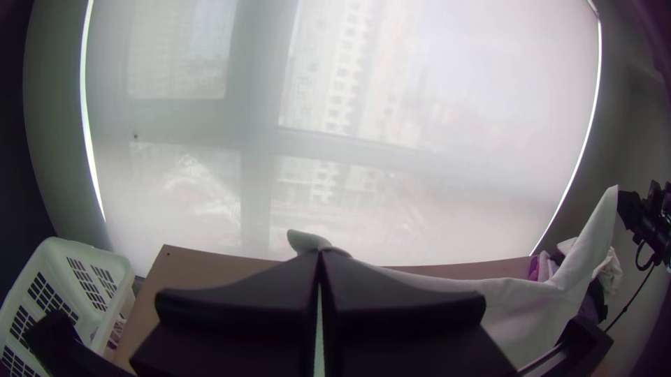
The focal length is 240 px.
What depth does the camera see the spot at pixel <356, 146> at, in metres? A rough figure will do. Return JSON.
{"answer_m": 0.55}
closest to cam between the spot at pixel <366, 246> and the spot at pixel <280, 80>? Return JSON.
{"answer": "spot at pixel <280, 80>"}
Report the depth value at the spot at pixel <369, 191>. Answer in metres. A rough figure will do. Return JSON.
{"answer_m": 0.61}
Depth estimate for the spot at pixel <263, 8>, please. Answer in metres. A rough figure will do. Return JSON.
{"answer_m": 0.37}
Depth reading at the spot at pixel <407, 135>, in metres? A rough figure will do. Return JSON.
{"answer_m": 0.54}
